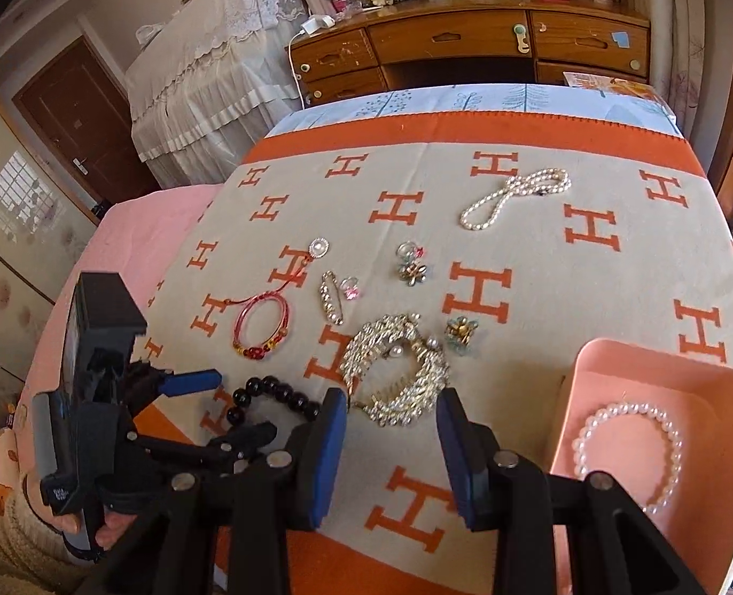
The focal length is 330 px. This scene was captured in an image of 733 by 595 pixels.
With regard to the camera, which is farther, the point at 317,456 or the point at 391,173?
the point at 391,173

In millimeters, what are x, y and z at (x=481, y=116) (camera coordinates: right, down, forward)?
(135, -222, 336)

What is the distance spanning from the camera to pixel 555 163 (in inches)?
10.11

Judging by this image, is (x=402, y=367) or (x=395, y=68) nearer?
(x=402, y=367)

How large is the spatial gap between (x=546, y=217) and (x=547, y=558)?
249 millimetres

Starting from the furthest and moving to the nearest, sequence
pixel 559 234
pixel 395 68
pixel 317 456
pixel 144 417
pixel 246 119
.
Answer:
pixel 246 119 → pixel 395 68 → pixel 144 417 → pixel 559 234 → pixel 317 456

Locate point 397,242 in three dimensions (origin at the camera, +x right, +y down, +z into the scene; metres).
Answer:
(0.026, -0.046, 0.271)

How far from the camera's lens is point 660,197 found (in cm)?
19.4

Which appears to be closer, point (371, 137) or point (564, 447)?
point (564, 447)

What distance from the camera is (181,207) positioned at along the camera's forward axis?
86.2cm

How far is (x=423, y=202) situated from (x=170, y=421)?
32.3 cm

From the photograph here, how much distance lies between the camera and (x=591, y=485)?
58mm

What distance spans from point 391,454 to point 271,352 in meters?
0.131

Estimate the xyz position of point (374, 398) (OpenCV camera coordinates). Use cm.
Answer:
(0.5, 6.6, 20.5)

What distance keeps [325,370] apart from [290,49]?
3.917ft

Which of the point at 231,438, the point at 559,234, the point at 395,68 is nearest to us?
the point at 231,438

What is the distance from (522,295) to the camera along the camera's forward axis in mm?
205

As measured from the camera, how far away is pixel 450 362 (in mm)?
201

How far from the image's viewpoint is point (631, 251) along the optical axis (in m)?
0.185

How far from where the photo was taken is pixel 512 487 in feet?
0.206

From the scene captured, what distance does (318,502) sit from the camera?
0.215 ft

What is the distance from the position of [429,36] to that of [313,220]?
0.833m

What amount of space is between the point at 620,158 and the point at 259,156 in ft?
1.676
